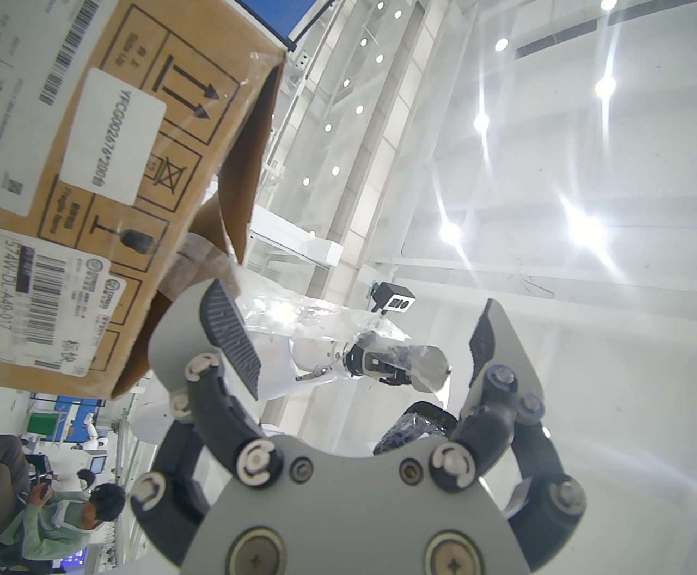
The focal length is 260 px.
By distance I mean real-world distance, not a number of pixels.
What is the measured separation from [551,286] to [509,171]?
2019 mm

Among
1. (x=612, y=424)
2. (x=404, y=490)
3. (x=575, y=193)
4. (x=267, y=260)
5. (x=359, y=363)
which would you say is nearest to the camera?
(x=404, y=490)

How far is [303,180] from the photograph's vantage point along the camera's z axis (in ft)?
20.459

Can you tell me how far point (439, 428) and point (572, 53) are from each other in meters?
6.177

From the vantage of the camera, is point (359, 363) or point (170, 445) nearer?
point (170, 445)

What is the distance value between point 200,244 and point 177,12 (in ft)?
0.354

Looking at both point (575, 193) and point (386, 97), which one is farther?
point (386, 97)

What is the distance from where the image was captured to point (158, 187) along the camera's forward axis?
0.122 metres

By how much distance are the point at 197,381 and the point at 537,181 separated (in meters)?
5.167

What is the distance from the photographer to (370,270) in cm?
595.8

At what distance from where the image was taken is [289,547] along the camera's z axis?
45mm

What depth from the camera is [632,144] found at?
10.422 feet

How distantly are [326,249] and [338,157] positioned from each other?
2089mm

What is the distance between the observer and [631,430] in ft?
9.099

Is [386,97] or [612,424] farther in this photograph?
[386,97]

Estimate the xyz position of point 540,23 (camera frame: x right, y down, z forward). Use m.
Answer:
(3.217, -4.636, 4.044)

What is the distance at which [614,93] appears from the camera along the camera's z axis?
3.335m

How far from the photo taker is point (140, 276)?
0.461 feet

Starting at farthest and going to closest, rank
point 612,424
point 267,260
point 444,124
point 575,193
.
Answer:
1. point 267,260
2. point 444,124
3. point 575,193
4. point 612,424

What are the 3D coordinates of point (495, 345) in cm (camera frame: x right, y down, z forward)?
(4.9, 2.1, 9.1)

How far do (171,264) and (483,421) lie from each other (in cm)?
17.0

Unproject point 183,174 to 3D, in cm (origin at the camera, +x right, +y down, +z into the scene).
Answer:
(-8.5, -5.5, 12.3)

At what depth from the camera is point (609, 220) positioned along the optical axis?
3.387 m
